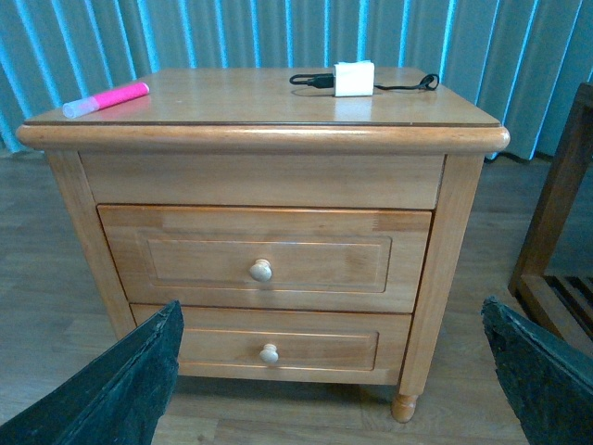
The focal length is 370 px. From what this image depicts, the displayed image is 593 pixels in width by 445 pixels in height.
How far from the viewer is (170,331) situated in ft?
0.297

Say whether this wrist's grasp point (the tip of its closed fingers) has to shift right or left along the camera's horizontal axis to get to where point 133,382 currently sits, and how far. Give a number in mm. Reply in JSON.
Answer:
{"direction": "left", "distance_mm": 41}

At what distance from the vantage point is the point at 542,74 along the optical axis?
139.1 centimetres

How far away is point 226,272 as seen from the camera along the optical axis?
0.449m

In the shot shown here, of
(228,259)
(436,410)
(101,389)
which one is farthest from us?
(436,410)

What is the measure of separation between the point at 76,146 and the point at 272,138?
7.90 inches

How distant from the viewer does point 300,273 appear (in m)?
0.441

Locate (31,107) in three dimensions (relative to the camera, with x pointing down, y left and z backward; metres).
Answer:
(-0.506, 1.116, -1.537)

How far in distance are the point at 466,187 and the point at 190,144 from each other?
0.280 meters

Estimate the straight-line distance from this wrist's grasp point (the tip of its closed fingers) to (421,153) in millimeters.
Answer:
291

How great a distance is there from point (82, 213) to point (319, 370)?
37.5 cm

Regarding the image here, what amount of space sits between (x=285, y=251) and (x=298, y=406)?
13.59 inches

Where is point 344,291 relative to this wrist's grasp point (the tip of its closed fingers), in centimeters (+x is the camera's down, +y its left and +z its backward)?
(5.6, -5.0, -35.3)

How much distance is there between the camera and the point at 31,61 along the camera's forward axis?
143.4cm

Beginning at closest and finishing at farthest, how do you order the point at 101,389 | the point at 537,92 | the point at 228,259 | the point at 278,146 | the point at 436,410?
the point at 101,389 < the point at 278,146 < the point at 228,259 < the point at 436,410 < the point at 537,92

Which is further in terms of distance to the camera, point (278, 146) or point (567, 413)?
point (278, 146)

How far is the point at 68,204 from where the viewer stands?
0.418 meters

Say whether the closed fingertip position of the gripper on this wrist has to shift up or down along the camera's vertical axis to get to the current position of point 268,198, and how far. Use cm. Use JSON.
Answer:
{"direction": "up", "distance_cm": 5.3}

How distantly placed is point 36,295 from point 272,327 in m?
0.711

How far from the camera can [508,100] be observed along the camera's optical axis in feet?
4.783

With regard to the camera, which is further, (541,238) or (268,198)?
(541,238)

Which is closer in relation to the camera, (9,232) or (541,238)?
(541,238)

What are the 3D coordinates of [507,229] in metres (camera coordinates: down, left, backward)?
(0.006, -0.629, -1.097)

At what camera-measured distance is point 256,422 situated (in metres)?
0.607

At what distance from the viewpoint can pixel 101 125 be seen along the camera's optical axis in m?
0.365

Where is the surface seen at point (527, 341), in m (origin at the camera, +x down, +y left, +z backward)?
(0.026, -0.052, -0.082)

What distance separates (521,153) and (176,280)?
63.17 inches
